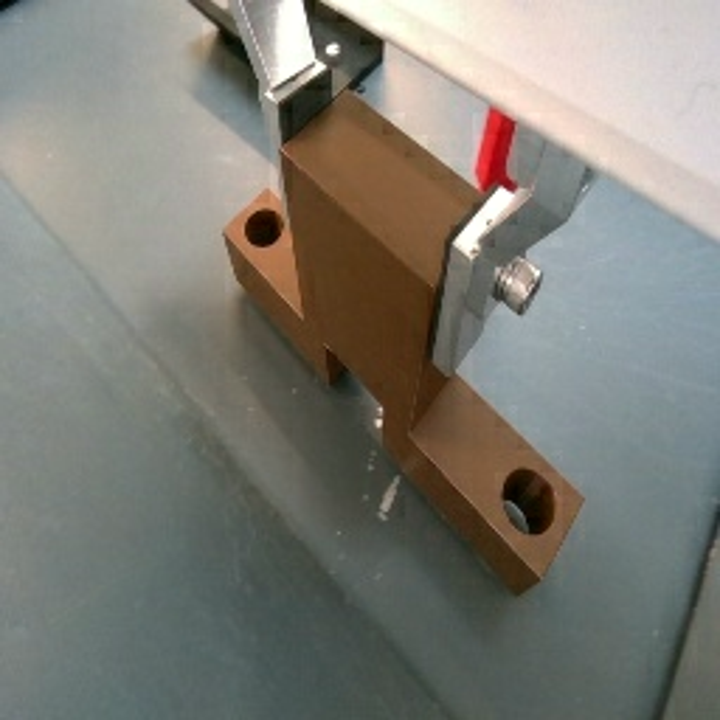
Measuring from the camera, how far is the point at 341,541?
193mm

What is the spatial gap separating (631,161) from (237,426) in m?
0.19

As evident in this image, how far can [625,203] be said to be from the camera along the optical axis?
26.9 cm

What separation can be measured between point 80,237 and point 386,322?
0.710 ft

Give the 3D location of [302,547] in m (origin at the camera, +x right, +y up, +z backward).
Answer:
(-0.022, -0.061, -0.192)

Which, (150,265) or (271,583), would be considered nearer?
(271,583)

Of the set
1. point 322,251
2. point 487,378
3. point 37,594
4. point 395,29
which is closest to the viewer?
point 395,29

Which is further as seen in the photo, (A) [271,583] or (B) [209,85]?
(B) [209,85]

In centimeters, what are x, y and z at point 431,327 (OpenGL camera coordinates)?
(2.3, 0.7, -12.9)

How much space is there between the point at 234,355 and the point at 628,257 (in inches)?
8.95

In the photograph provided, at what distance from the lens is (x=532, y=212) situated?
95 millimetres

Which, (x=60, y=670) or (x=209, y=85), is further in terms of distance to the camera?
(x=209, y=85)

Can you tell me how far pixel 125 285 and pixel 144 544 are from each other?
0.397ft

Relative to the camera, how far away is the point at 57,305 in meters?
0.23

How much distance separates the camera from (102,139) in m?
0.29

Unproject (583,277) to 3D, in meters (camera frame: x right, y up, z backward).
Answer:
(0.132, 0.035, -0.248)

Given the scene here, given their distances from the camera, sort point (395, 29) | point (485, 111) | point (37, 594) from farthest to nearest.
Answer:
point (485, 111), point (37, 594), point (395, 29)

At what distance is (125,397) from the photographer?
204 mm

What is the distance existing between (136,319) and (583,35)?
0.23m

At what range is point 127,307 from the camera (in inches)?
9.53

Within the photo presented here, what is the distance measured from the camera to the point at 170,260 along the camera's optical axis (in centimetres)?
25.4

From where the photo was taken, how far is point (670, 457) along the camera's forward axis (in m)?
0.21
